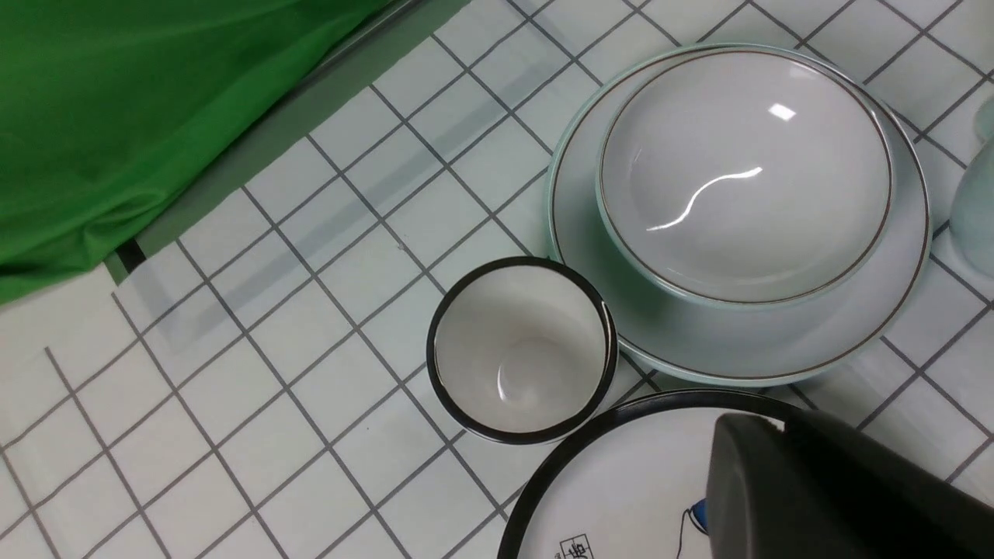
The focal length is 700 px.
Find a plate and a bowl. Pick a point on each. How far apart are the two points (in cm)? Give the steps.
Plate: at (757, 348), depth ≈ 32.6 cm
Bowl: at (743, 175), depth ≈ 35.7 cm
Gap in the image plane ≈ 8.5 cm
Depth gap = 35.7 − 32.6 = 3.1 cm
Distance = √(gap in the image plane² + depth gap²) = √(8.5² + 3.1²) = 9.0 cm
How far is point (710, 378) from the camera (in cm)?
31.5
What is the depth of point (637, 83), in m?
0.37
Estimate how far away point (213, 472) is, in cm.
35.9
